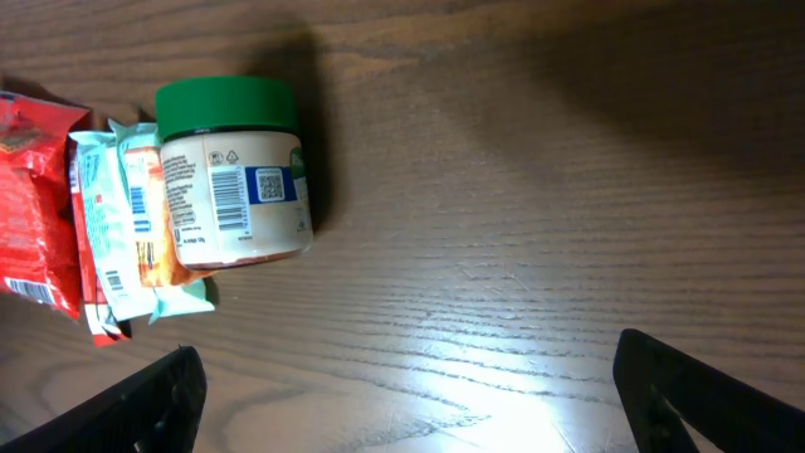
<question>Would you disagree or agree with calling it a mistake to say the jar is right of the gripper from the camera's view?</question>
<answer>agree</answer>
<question>To make 'the jar is ___ the camera than the red snack packet at (x=40, y=276)' true, which would you put in the blank, farther from or closer to?</question>
<answer>closer to</answer>
<question>If a gradient fades the image to black at its top edge, which of the red snack packet at (x=40, y=276) or the jar would be dimmed more?</question>
<answer>the jar</answer>
<question>To separate the jar from the gripper, is it good advice to move the jar toward the camera image's right?</question>
<answer>no</answer>
<question>Suppose someone insists the red snack packet at (x=40, y=276) is not closer to the camera than the jar. Are they wrong or right?</question>
<answer>right</answer>
